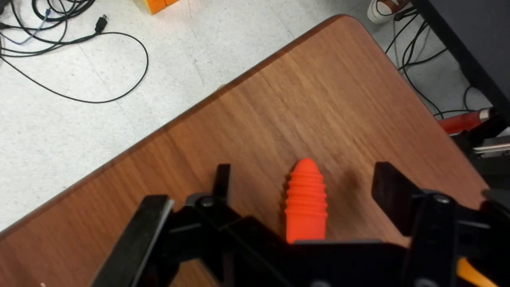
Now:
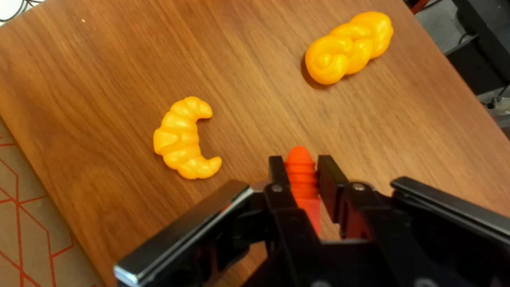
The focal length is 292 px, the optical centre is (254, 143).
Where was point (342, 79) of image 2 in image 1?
out of view
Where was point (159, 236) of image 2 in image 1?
on the gripper
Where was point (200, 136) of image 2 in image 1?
out of view
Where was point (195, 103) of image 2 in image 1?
out of view
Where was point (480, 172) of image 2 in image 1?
out of view
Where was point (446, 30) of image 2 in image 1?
[448, 83]
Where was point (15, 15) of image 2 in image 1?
out of view
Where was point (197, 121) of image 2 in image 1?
out of view
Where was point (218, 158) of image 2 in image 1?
out of view
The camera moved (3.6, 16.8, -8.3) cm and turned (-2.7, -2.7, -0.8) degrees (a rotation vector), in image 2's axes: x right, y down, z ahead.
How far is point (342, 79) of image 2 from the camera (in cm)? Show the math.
Same point in image 1: out of view, so can't triangulate
Depth ≈ 25.4 cm
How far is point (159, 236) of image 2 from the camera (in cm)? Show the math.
Same point in image 1: it moves with the camera, so can't triangulate
Depth ≈ 9.6 cm
